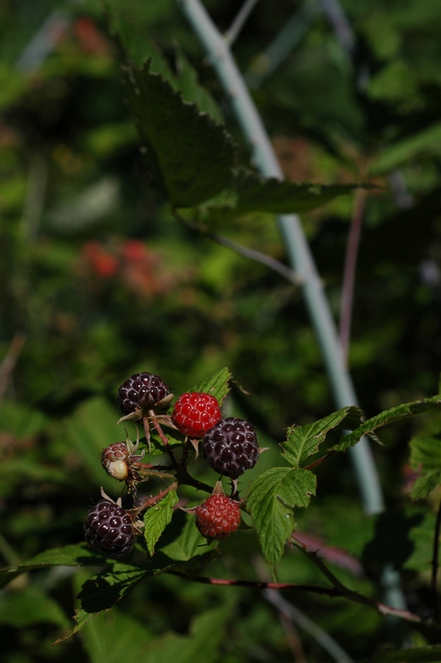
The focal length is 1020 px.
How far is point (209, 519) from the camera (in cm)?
21.6
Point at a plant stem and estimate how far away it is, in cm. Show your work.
Location: (315, 590)
Opposite edges: (171, 570), (439, 627)
Apparent size = sqrt((439 - 171)**2 + (627 - 570)**2) = 274 px
Real size ~ 6.5 cm
Depth = focal length * real size / apparent size = 1020 * 6.5 / 274 = 24.2 cm
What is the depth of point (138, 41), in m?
0.30
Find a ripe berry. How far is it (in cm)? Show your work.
Location: (231, 447)
Opposite edges: (230, 417), (231, 478)
Apparent size = sqrt((231 - 230)**2 + (478 - 417)**2) = 61 px
Real size ~ 1.3 cm
Depth = focal length * real size / apparent size = 1020 * 1.3 / 61 = 21.7 cm
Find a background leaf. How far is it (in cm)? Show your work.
Location: (276, 196)
Opposite edges: (206, 211), (362, 185)
Apparent size = sqrt((362 - 206)**2 + (211 - 185)**2) = 158 px
Real size ~ 4.5 cm
Depth = focal length * real size / apparent size = 1020 * 4.5 / 158 = 29.1 cm
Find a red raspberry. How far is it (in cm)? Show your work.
Location: (196, 413)
Opposite edges: (174, 423), (218, 403)
Apparent size = sqrt((218 - 174)**2 + (423 - 403)**2) = 48 px
Real size ~ 1.1 cm
Depth = focal length * real size / apparent size = 1020 * 1.1 / 48 = 23.4 cm
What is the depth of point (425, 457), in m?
0.26
